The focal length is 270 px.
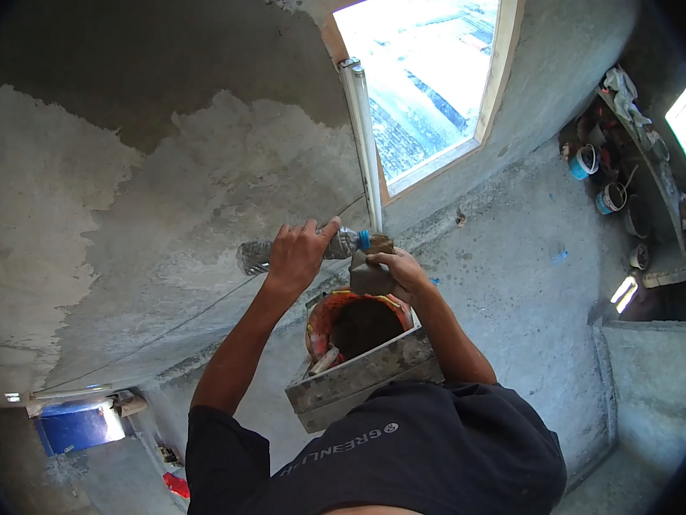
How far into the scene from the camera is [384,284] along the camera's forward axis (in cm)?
48.1

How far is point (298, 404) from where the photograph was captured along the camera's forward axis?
506mm

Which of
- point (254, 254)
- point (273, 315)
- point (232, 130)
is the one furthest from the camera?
point (232, 130)

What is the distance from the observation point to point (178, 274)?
941mm

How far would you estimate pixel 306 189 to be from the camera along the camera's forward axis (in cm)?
93.5

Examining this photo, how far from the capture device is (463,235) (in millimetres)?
2203

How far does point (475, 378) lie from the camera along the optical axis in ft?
1.203

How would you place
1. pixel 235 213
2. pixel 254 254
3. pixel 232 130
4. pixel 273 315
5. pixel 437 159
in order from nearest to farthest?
pixel 273 315
pixel 254 254
pixel 232 130
pixel 235 213
pixel 437 159

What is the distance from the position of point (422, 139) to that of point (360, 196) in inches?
60.20

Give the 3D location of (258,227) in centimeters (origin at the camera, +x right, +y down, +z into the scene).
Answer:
(-32.8, -11.8, 98.7)

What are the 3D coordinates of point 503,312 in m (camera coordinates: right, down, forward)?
(1.450, 0.493, 2.029)

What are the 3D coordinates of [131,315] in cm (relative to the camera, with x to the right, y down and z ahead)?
(-103.6, 29.0, 96.7)

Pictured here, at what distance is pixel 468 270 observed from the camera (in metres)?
2.159

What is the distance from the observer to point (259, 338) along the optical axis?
1.161ft

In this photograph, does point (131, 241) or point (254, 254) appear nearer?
point (254, 254)

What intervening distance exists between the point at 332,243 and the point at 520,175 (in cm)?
255.0

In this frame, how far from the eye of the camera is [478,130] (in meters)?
1.233

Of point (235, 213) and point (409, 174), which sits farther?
point (409, 174)

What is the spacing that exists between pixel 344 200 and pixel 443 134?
4.746ft

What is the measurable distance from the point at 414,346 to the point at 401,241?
1900 mm

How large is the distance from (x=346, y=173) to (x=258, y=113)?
1.630ft

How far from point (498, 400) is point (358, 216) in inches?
48.36
